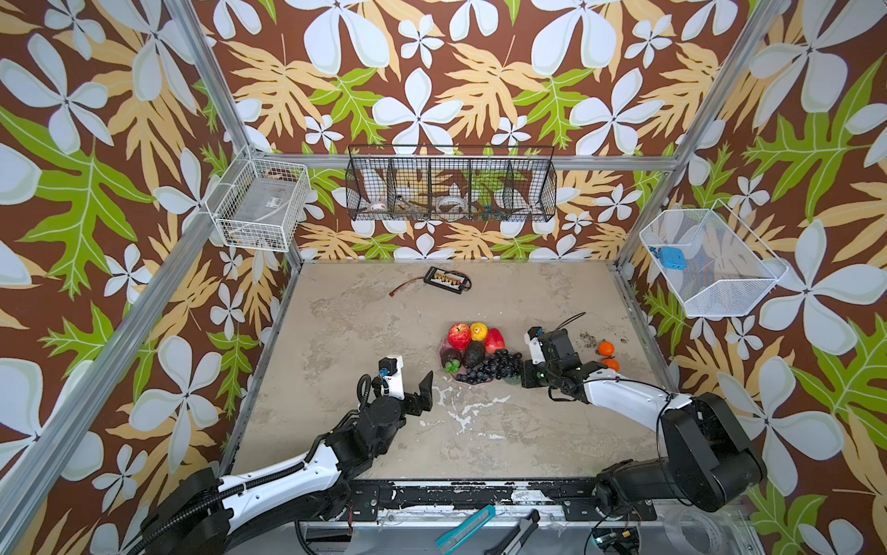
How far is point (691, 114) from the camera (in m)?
0.870
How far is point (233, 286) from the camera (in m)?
0.896
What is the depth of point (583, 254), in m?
1.244
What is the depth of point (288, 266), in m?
1.225
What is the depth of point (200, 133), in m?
0.746
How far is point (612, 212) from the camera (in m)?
1.106
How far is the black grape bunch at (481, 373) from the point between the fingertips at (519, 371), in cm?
10.8
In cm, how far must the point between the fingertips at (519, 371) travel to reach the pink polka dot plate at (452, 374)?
18.3
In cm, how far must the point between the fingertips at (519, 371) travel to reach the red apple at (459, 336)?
18.8
